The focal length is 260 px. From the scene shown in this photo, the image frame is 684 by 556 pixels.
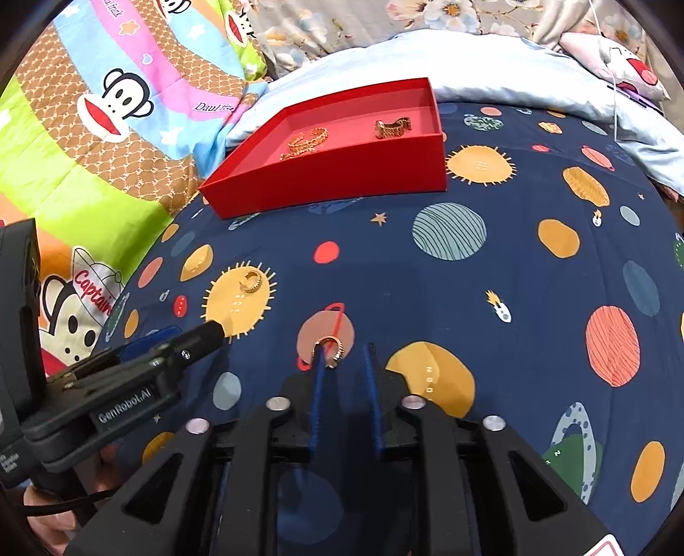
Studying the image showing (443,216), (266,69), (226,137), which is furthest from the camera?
(266,69)

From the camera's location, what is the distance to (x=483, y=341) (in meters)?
0.118

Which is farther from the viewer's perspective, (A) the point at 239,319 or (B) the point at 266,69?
(B) the point at 266,69

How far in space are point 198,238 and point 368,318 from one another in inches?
9.28

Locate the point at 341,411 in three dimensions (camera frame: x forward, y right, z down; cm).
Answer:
(12.3, -0.1, 6.1)

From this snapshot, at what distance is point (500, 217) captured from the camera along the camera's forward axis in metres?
0.157

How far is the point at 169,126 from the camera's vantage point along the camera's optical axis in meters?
0.423

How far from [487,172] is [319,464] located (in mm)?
243

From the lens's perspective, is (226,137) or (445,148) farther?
(226,137)

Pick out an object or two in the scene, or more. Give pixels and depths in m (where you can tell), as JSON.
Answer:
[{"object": "monkey-print quilt", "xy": [86, 107]}, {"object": "tray", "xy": [342, 175], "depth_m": 0.197}]

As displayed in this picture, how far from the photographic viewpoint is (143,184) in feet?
1.126

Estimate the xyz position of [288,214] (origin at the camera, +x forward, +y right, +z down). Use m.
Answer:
(0.232, -0.050, -0.067)

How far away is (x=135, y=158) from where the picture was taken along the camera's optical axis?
33.9 cm

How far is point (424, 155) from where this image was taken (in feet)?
0.542

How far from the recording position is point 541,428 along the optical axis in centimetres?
8.3

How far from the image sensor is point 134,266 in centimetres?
31.4

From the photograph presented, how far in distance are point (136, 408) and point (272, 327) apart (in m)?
0.103

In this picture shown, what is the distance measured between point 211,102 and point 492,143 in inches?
25.42
